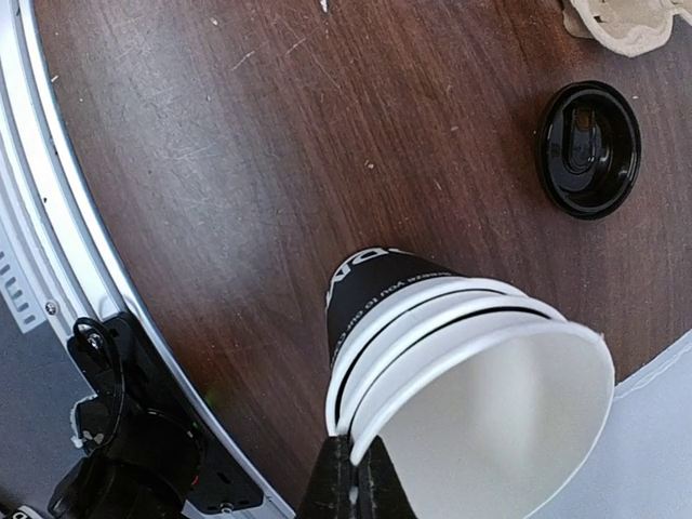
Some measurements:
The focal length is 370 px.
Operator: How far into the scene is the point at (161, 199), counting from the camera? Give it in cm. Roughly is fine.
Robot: approx. 20 centimetres
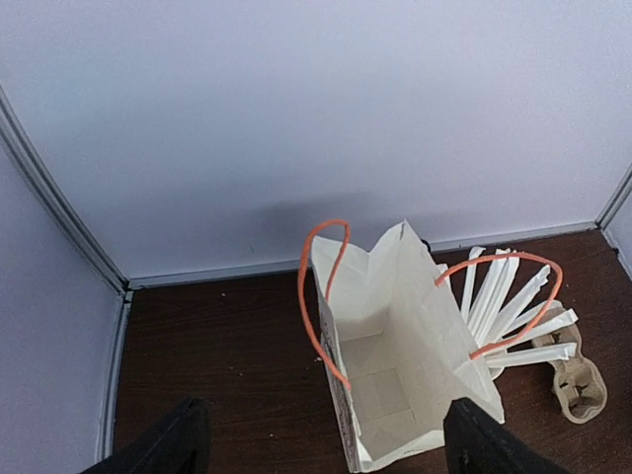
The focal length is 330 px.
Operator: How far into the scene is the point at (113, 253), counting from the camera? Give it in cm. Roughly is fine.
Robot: approx. 57 centimetres
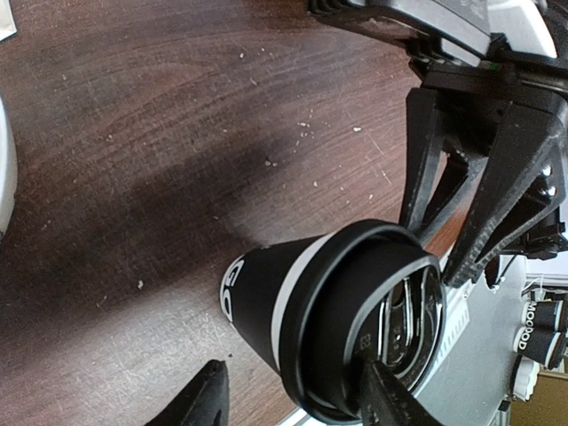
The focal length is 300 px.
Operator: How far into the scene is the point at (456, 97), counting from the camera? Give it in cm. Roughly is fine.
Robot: approx. 11 centimetres
